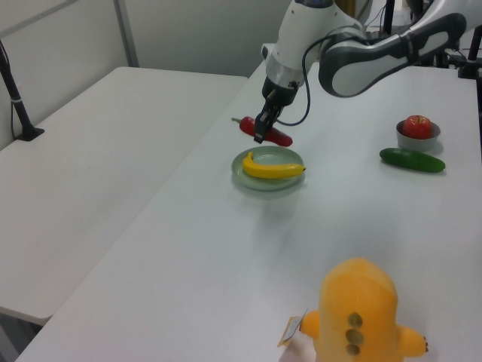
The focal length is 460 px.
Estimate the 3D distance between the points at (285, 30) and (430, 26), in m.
0.258
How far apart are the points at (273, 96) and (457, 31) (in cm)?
36.7
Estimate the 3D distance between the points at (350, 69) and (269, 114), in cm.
23.9
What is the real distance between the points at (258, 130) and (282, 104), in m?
0.087
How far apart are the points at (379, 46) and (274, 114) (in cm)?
28.9
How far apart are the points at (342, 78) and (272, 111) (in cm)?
21.4
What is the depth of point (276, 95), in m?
0.976
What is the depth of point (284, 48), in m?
0.899
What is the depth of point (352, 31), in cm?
86.6
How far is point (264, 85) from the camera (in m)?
0.991
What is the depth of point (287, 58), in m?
0.906
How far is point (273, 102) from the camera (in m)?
0.990
